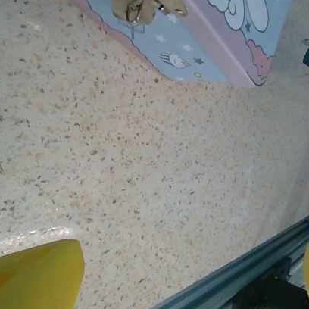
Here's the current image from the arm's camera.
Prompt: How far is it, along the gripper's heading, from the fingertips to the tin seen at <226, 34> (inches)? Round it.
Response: Around 3 inches

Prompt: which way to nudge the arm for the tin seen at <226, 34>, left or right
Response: Right

